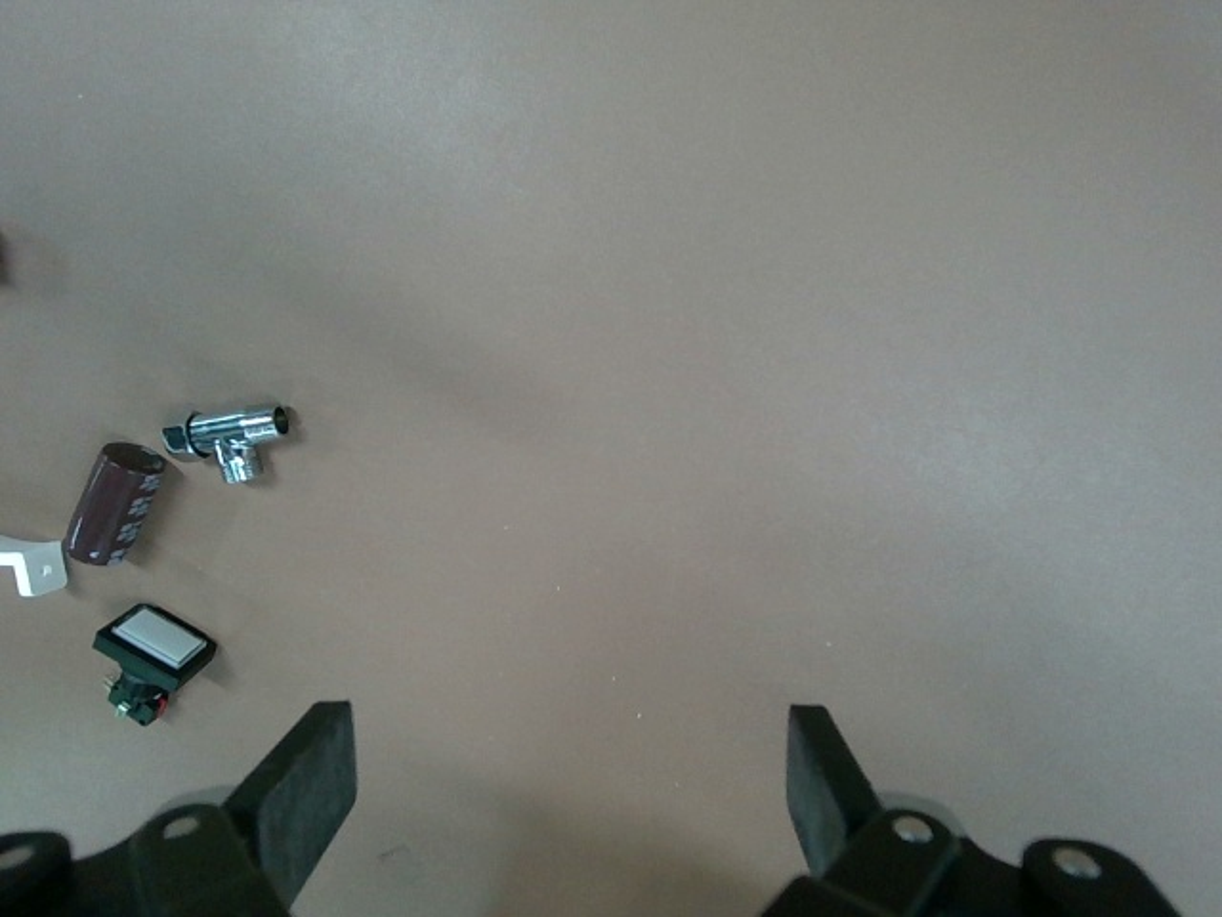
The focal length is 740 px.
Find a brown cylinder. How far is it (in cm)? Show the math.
Position in the image: (125, 478)
Edges: (91, 561), (139, 445)
Apparent span = √((139 - 91)² + (561 - 445)²) = 126 px
Real span ≈ 6.6 cm
Distance = focal length · real span / apparent span = 740 · 6.6 / 126 = 38.8 cm
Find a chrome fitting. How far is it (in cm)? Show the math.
Position in the image: (226, 438)
Edges: (224, 415), (231, 482)
Apparent span = √((231 - 224)² + (482 - 415)²) = 67 px
Real span ≈ 3.4 cm
Distance = focal length · real span / apparent span = 740 · 3.4 / 67 = 37.6 cm
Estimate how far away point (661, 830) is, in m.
0.419
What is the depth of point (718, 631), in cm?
39.3
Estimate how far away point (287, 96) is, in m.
0.355
